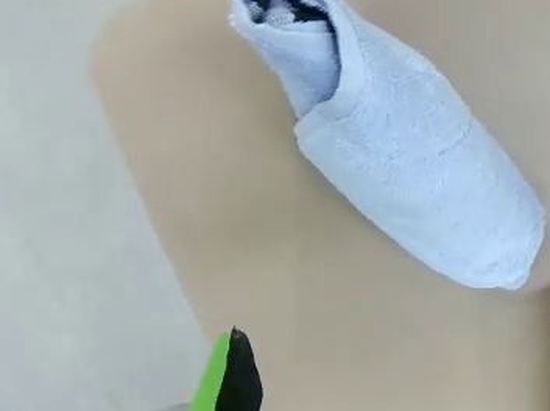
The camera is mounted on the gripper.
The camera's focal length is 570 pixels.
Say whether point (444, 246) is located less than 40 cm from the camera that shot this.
Yes
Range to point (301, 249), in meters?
0.387 m
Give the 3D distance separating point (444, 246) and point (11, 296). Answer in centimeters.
155.2 cm
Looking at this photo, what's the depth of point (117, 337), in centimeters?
149.7 cm
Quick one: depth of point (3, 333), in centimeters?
159.7 cm
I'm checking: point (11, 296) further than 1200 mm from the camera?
Yes
